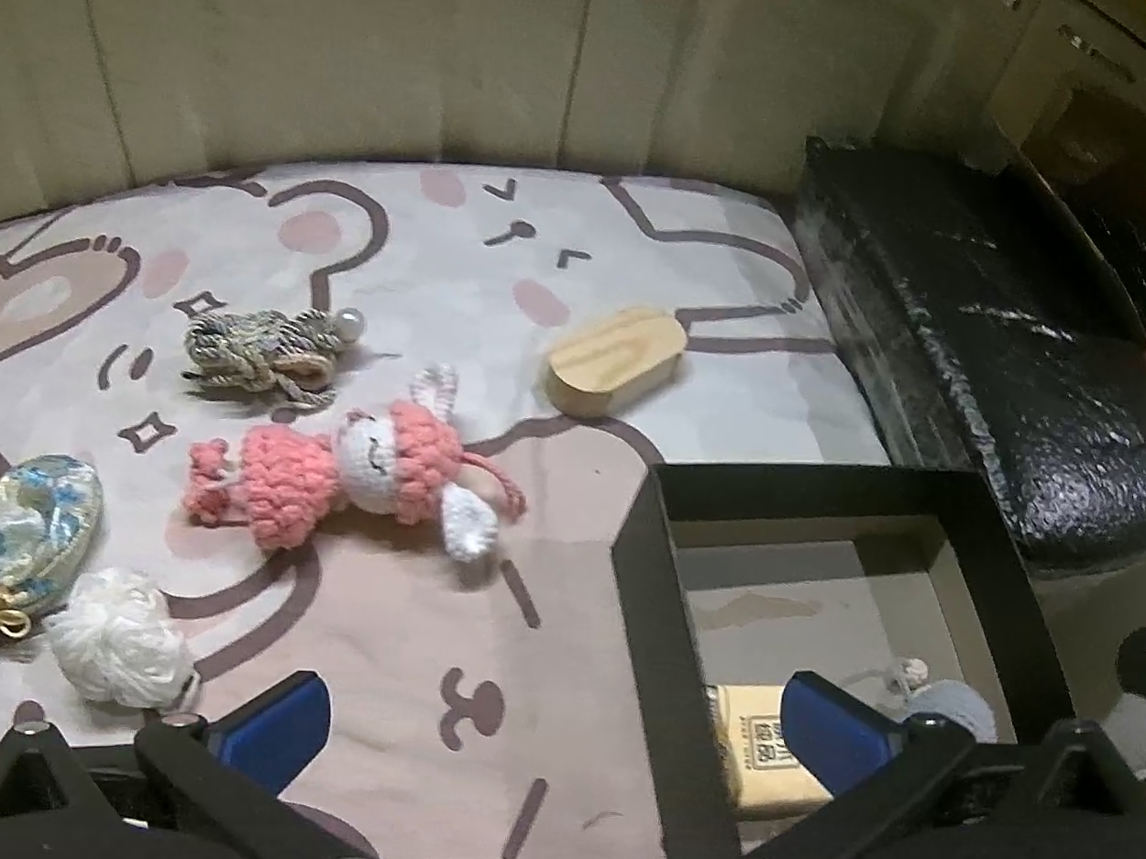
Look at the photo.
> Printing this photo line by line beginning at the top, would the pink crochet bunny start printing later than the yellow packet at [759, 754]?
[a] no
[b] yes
a
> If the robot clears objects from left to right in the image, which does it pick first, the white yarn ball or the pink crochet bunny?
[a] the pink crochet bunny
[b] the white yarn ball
b
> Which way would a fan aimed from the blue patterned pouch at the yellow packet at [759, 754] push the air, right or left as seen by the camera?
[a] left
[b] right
b
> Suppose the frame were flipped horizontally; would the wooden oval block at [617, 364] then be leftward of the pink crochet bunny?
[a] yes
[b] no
a
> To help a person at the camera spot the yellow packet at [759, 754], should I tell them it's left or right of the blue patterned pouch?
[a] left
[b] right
b
